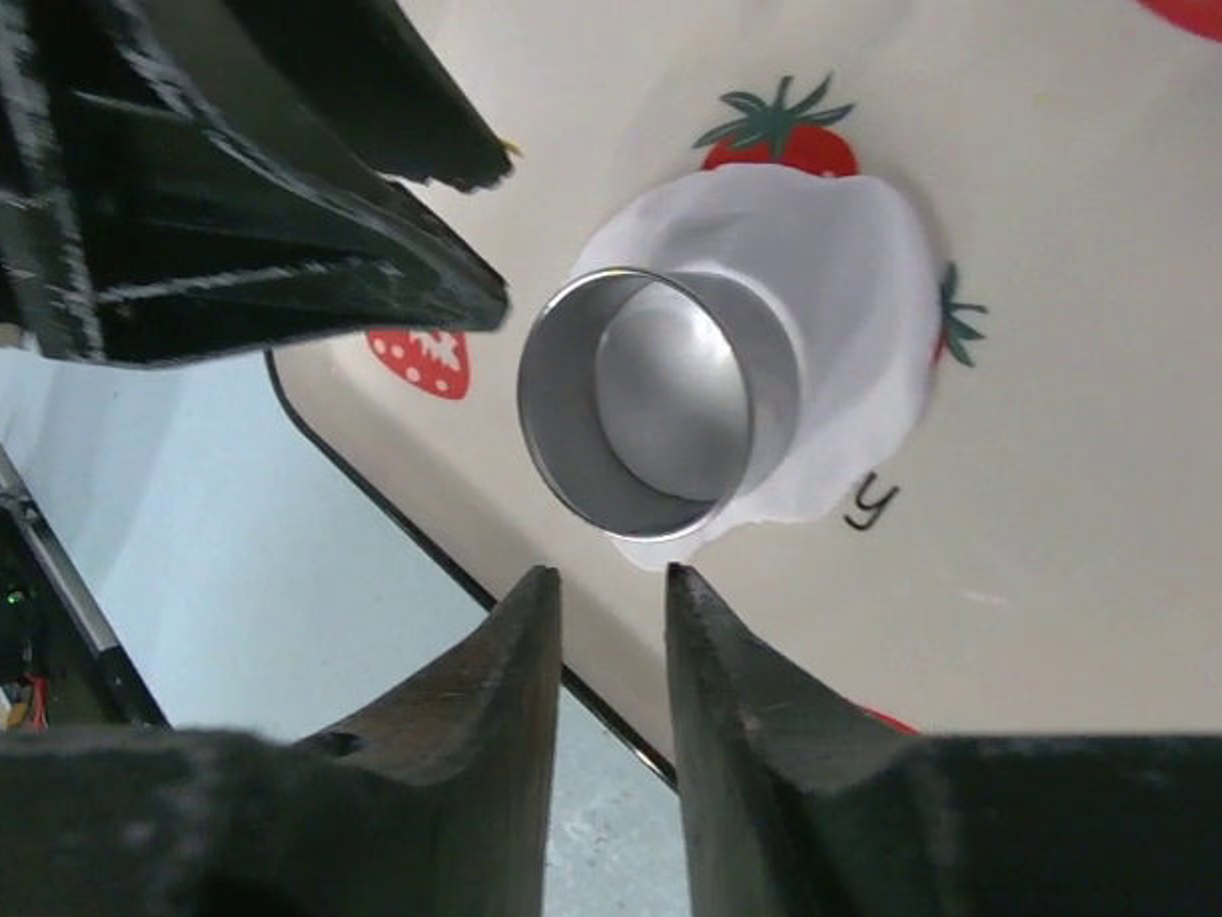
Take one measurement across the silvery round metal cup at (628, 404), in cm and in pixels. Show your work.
Actual size ≈ 7.6 cm
Edges: (518, 404), (799, 404)
Size in pixels = 799 − 518 = 281 px
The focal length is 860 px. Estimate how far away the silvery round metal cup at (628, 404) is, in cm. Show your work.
Depth = focal length × actual size ÷ size in pixels = 860 × 7.6 ÷ 281 = 23.3 cm
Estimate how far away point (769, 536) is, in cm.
24.6
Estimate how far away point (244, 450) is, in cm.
37.1
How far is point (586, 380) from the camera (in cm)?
25.9
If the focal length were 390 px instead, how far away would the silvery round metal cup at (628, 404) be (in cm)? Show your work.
Depth = focal length × actual size ÷ size in pixels = 390 × 7.6 ÷ 281 = 10.5 cm
